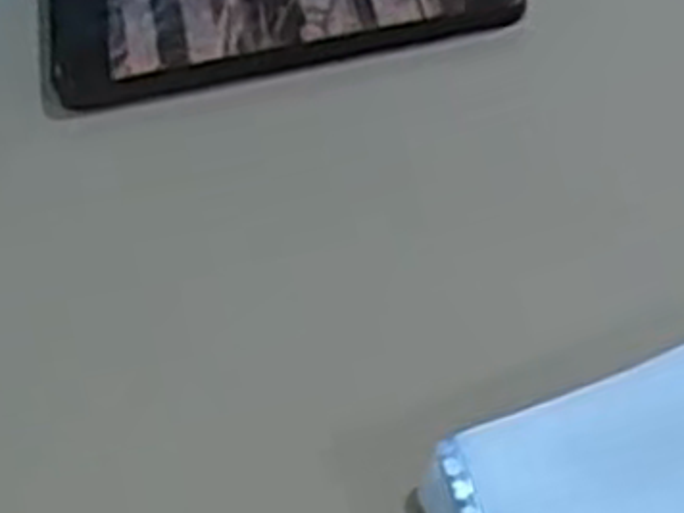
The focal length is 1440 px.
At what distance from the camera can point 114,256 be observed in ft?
1.504

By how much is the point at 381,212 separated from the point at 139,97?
0.091 meters

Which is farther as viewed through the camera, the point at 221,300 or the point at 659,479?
the point at 221,300

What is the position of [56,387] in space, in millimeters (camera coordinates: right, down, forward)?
(-82, 38, 433)

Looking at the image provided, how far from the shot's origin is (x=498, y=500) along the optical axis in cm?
36.0

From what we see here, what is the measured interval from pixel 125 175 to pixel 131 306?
0.048 m

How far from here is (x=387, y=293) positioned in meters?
0.474

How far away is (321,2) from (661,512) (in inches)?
9.04

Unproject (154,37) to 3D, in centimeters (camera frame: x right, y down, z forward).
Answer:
(-6.5, -7.7, 51.1)

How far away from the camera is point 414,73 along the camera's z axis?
1.620ft

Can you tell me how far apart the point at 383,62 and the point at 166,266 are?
0.103m

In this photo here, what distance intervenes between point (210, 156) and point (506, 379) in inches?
4.78

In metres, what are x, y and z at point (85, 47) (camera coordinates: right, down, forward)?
(-0.089, -0.074, 0.515)

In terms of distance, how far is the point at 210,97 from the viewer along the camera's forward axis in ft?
1.609

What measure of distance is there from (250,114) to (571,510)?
190 mm

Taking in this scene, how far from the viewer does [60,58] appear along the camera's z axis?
51.5 cm

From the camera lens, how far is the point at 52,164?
0.482 meters

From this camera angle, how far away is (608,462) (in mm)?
363

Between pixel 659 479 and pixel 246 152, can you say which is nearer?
pixel 659 479

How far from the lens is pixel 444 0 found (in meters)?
0.501
